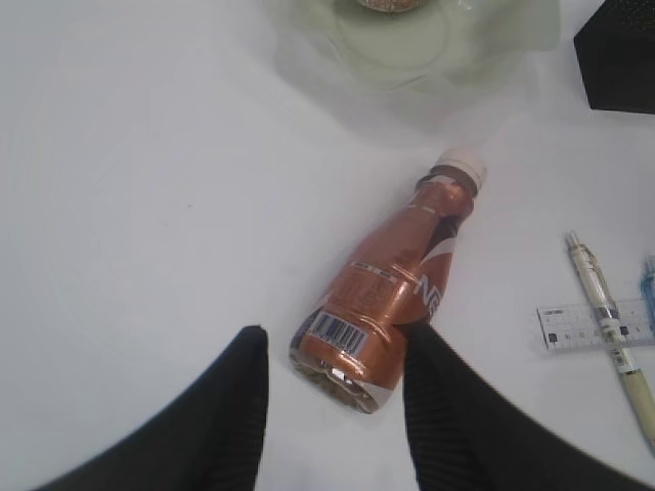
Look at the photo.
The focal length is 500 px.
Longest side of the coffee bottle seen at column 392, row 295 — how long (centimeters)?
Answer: about 16.1cm
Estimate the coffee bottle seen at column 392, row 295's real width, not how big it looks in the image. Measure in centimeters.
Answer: about 5.3cm
